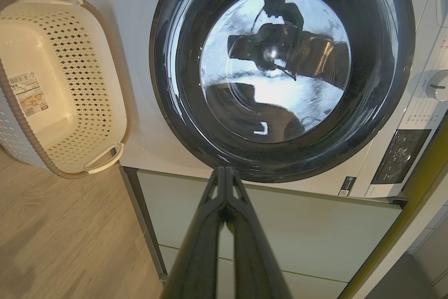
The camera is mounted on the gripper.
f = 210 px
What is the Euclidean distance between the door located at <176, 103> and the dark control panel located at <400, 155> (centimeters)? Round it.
50cm
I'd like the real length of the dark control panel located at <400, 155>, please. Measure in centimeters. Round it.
14cm
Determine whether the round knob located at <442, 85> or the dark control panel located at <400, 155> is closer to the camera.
The round knob
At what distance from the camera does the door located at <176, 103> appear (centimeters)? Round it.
45cm
